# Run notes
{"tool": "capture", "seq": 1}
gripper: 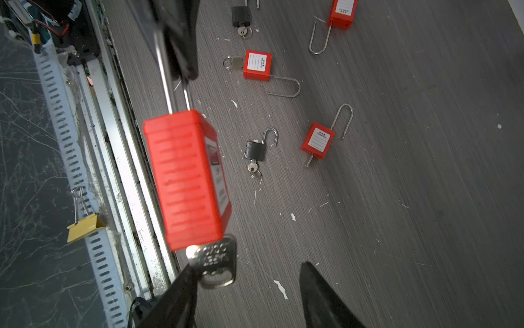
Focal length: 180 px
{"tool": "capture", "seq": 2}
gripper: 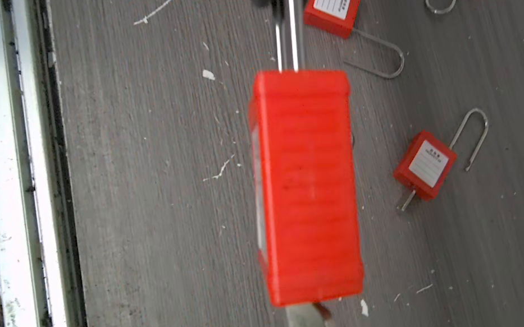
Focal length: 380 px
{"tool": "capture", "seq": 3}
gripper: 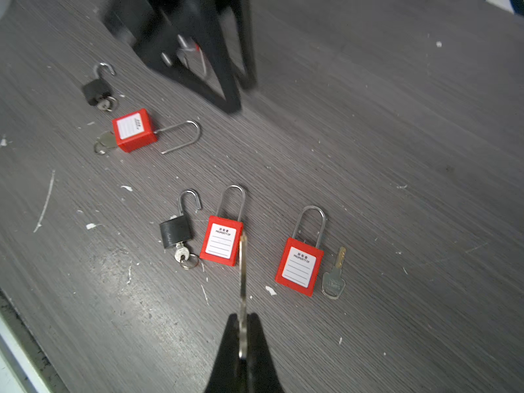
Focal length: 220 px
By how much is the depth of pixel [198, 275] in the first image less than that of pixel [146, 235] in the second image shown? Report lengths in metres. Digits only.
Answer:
0.237
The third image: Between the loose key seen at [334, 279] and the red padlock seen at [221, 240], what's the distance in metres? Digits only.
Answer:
0.128
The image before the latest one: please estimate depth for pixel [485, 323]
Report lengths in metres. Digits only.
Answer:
0.307
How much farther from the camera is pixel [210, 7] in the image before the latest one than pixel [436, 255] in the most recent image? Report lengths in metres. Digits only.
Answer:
0.097
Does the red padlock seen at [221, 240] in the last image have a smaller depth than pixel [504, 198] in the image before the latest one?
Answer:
yes
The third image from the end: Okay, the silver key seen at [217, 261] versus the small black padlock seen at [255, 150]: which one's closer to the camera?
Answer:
silver key
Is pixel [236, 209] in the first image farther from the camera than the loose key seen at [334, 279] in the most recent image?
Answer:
yes
